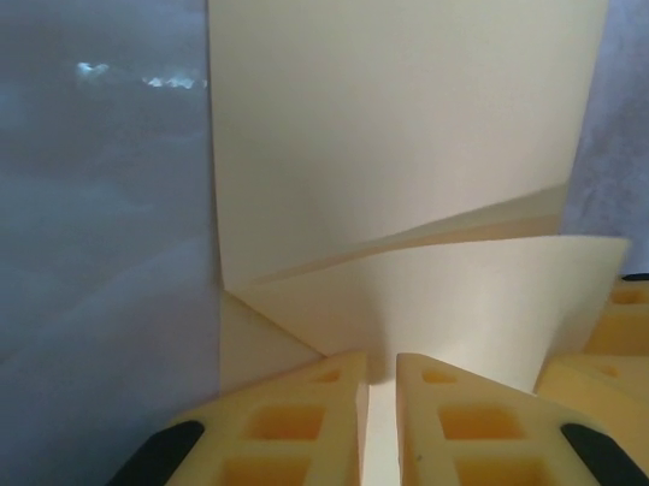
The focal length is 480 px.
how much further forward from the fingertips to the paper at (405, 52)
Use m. Roughly 0.013 m ahead of the tips.
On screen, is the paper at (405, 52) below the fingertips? No.
